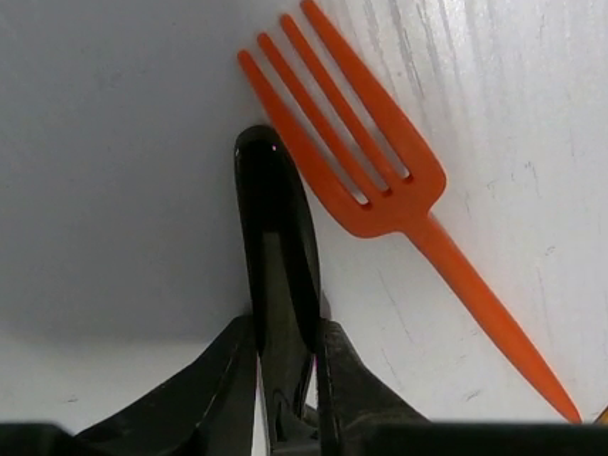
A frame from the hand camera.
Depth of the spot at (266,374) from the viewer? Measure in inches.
6.0
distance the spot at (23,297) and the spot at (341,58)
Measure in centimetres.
9.2
